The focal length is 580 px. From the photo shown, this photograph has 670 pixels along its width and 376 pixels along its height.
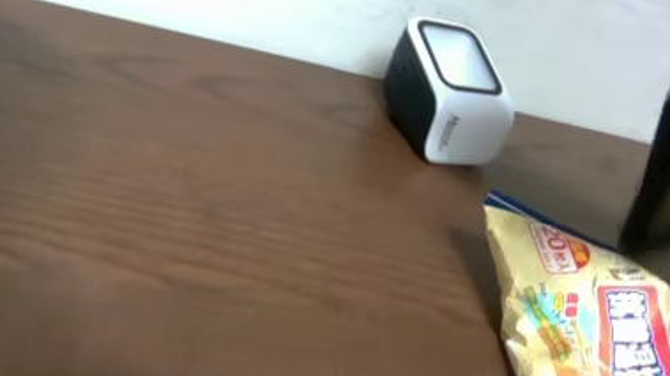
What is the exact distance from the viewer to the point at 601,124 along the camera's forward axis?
0.723m

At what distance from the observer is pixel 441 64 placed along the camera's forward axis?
0.510 m

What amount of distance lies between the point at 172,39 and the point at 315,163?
20.4cm

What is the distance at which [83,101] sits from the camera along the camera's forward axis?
410 mm

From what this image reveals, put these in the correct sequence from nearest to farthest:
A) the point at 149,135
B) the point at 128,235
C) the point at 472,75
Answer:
the point at 128,235 < the point at 149,135 < the point at 472,75

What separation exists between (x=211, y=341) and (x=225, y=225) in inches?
3.67

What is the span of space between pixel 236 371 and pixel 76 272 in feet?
0.323

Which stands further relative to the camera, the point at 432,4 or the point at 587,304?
the point at 432,4

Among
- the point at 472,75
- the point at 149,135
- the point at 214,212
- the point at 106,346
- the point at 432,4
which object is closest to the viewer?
the point at 106,346

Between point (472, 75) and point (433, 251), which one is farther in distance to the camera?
point (472, 75)

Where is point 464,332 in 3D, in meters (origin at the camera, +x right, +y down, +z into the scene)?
(0.078, 0.090, 0.356)

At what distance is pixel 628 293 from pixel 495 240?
0.081 meters

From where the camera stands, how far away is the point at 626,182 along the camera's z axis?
25.05 inches

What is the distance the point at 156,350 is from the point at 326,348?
91 mm

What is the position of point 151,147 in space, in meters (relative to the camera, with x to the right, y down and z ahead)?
(-0.129, -0.028, 0.395)

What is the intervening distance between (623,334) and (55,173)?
0.347m

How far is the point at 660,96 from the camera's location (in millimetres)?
712

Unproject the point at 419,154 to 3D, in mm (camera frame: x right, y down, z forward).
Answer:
(73, -29, 521)

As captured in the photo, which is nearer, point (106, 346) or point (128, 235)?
point (106, 346)

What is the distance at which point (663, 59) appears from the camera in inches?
26.81

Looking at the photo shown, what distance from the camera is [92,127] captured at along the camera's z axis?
1.273ft

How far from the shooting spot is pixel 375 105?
0.574 m

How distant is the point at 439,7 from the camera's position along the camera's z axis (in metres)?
0.599
